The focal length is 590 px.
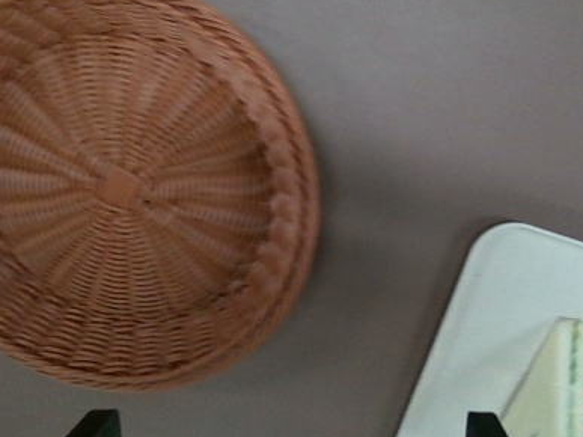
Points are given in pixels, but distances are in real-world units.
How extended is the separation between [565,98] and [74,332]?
0.41 metres

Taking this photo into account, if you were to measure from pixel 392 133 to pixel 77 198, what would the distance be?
0.781ft

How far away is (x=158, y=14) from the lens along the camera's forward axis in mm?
380

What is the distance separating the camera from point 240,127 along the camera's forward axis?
1.384 ft

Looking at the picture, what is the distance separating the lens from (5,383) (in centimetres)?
51.5

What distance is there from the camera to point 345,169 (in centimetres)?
43.8

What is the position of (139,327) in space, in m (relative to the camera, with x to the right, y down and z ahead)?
(-0.117, 0.085, 0.463)

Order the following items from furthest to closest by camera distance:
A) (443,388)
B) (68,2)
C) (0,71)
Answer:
(443,388)
(0,71)
(68,2)

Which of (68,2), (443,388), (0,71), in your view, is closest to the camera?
(68,2)

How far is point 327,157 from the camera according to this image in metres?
0.44

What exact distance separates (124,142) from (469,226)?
10.36 inches

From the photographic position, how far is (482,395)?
1.555 feet

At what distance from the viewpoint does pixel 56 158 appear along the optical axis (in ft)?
1.46

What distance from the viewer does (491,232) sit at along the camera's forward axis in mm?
431

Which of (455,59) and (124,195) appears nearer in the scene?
(455,59)

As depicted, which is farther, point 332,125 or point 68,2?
point 332,125

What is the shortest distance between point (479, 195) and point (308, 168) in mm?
142

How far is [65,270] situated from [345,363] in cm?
23.3

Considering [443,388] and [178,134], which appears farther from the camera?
[443,388]

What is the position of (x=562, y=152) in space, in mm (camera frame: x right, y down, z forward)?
(201, -49, 419)

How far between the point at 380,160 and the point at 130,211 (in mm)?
189

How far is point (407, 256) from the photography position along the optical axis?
1.479 ft

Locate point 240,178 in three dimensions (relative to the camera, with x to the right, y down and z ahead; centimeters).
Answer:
(-3.6, -2.9, 43.1)
